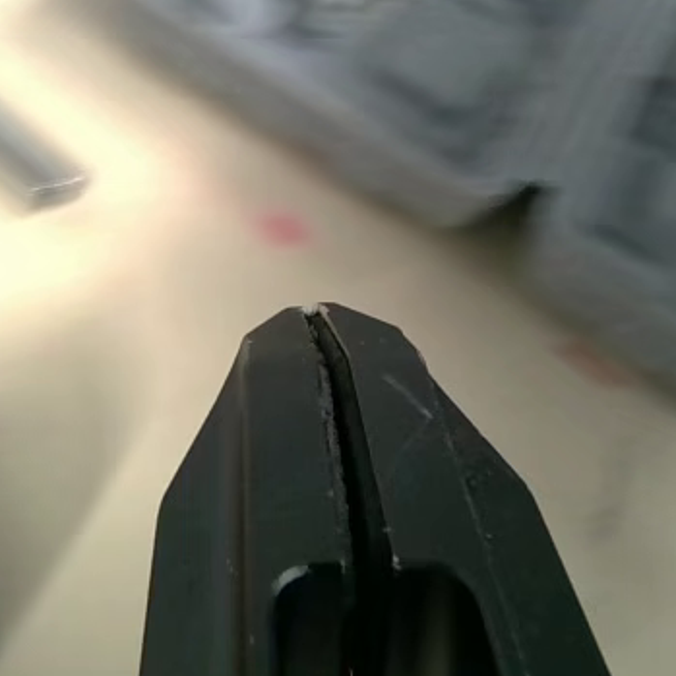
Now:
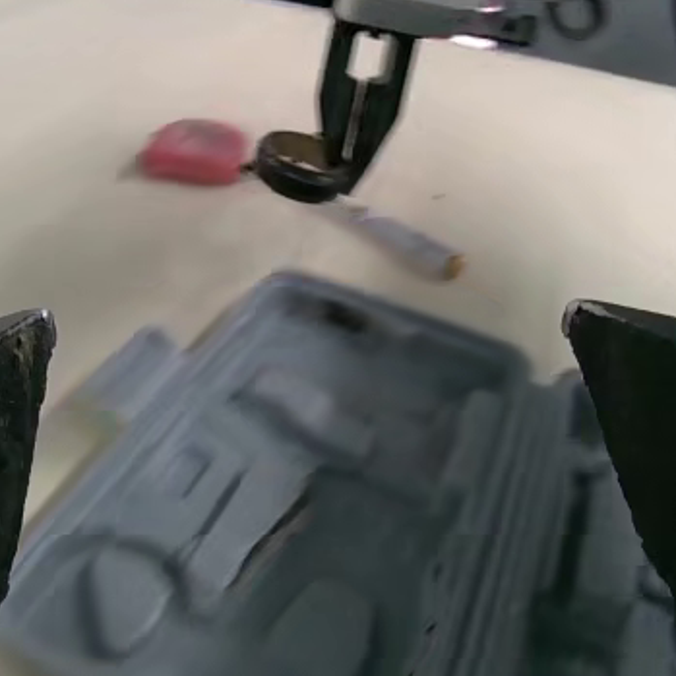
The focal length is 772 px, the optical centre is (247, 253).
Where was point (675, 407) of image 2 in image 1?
on the gripper
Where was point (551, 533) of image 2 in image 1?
[667, 52]
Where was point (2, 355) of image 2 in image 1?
on the gripper
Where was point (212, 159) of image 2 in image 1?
out of view
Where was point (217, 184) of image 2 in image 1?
out of view
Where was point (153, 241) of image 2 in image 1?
out of view
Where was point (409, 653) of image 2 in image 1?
[519, 104]
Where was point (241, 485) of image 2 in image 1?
out of view
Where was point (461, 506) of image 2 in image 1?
[587, 6]
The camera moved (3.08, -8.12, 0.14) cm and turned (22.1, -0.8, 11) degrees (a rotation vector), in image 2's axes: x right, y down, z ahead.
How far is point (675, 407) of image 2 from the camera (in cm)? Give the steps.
Match in image 1: it moves with the camera, so can't triangulate
Depth by eye ≈ 7.8 cm
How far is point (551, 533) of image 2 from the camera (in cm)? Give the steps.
Match in image 1: (667, 52)
Lens distortion: small
Without the rotation = (667, 52) rotated by (-22.1, 0.8, -11) degrees = (646, 278)
Shift in y = 278 - 533 = -255 px
Pixels from centre = 278 - 253 = 25 px
Depth = (focal length * move down - pixels from centre * move ahead) / shift = (772 * (-8.12) - 25 * 0.14) / (-255) = (-6268.64 - 3.5) / (-255) = -6272.14 / (-255) = 24.6 cm
